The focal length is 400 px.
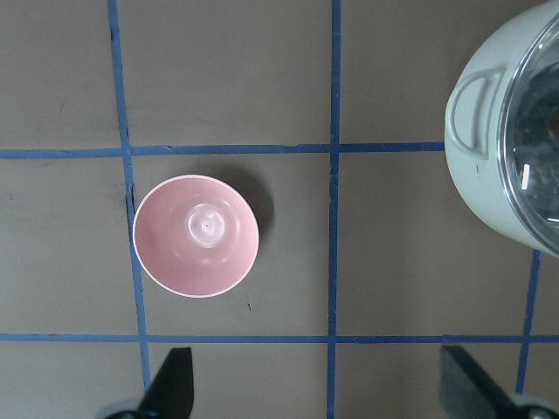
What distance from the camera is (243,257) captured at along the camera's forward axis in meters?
0.455

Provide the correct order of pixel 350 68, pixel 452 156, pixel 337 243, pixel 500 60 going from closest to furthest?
pixel 500 60 < pixel 452 156 < pixel 350 68 < pixel 337 243

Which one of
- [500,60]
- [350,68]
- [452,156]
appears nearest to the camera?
[500,60]

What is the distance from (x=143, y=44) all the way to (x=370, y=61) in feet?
0.815

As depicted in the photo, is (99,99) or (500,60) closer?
(500,60)

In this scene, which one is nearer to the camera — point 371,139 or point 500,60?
point 500,60

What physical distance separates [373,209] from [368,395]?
0.246 m

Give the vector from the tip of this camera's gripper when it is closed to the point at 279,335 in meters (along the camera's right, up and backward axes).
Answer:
(-0.016, -0.101, -0.348)

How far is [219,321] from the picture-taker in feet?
1.665

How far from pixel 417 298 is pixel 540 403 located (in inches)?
8.63

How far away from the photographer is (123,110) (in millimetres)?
457

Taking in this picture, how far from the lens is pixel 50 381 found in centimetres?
53.5

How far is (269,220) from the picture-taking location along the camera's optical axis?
1.569 feet

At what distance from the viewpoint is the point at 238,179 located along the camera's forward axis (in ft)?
1.539

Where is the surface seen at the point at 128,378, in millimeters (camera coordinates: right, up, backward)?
(-203, -223, -530)

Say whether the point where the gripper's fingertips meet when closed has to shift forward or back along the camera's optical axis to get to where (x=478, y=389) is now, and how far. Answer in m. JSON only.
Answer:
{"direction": "back", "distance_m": 0.044}

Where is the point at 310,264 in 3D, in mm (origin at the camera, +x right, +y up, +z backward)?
(33, -67, -487)

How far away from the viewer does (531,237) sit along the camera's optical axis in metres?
0.343

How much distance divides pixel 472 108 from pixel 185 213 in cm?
31.7

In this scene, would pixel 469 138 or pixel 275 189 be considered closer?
pixel 469 138

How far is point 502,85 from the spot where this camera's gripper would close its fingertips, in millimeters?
285

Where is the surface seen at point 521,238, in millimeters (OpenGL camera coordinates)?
(210, -26, -356)

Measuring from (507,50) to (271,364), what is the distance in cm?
43.1

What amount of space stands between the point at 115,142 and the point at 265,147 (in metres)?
0.174

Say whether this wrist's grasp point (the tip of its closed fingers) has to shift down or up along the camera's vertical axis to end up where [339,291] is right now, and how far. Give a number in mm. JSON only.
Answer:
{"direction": "down", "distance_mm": 43}

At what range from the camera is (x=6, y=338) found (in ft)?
1.719

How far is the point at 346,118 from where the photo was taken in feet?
1.478
